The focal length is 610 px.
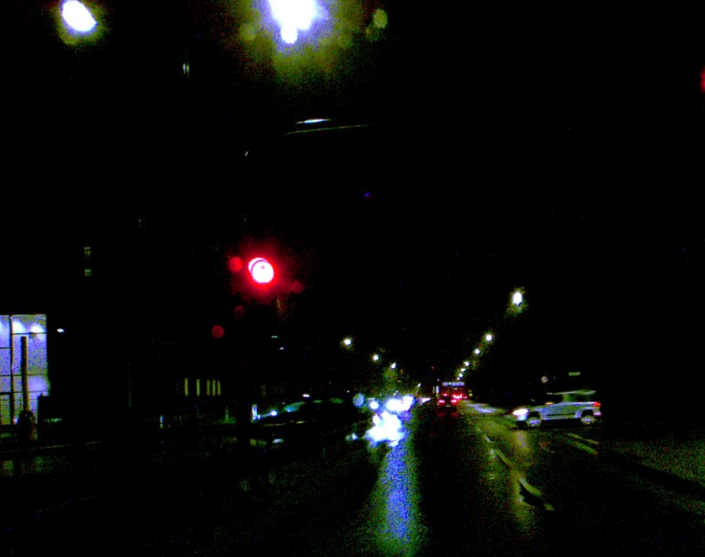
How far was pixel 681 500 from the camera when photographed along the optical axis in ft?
25.5

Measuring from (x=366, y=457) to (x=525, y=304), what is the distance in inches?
1743

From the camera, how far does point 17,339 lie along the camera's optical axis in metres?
31.0

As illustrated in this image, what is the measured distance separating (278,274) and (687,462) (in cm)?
951

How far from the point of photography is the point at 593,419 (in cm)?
2540

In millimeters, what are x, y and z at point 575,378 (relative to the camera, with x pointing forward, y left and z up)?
(43415, -16910, -7110)

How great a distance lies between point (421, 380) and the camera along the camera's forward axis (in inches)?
1639

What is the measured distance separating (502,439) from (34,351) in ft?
75.2

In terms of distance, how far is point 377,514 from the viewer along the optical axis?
780 centimetres

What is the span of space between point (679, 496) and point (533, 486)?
235cm

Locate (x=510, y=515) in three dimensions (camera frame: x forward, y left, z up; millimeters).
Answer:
(7316, -2060, -2983)

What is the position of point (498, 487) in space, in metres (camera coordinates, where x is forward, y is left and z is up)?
(9.57, -2.47, -3.39)

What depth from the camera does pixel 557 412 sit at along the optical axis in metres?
25.4

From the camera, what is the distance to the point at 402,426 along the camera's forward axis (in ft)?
135

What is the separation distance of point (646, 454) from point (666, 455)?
454 millimetres

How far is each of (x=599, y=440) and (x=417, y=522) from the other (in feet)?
41.3

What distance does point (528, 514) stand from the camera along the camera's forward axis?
23.8ft

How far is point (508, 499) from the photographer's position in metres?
8.59
